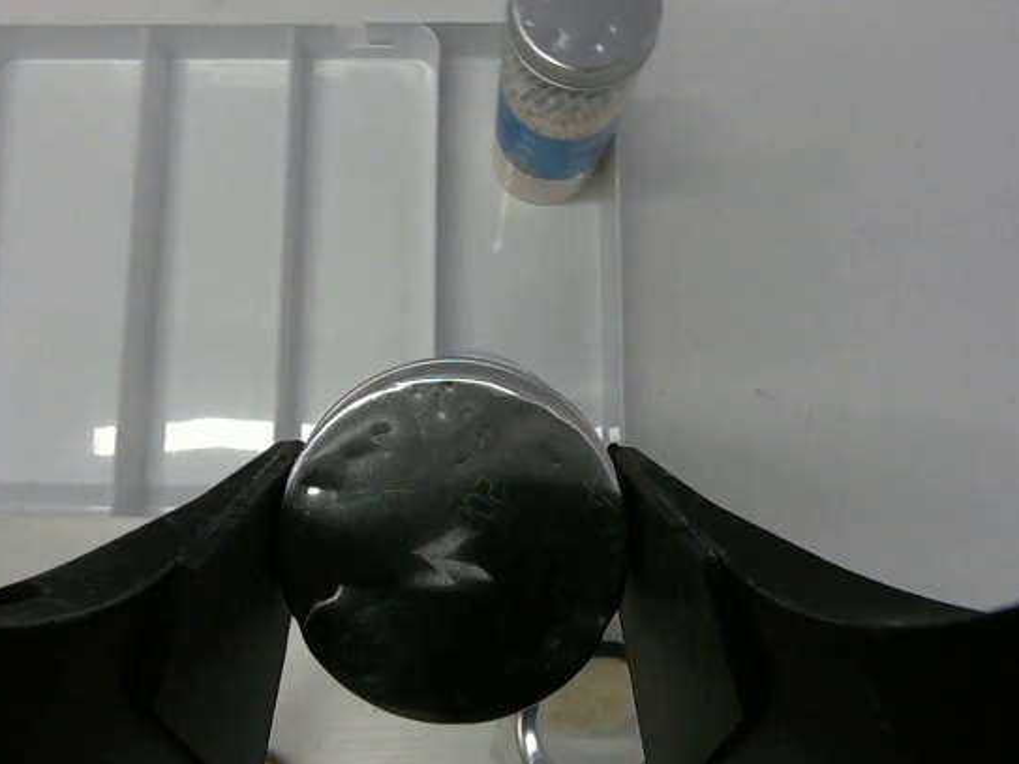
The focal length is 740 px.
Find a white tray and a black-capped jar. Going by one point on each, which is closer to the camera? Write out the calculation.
White tray: pixel (66, 246), depth ≈ 41.3 cm
Black-capped jar: pixel (451, 556), depth ≈ 11.4 cm
Compare the depths: 11.4 < 41.3
Closer: black-capped jar
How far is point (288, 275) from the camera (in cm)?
40.8
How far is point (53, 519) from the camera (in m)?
0.396
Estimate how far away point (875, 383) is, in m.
0.407
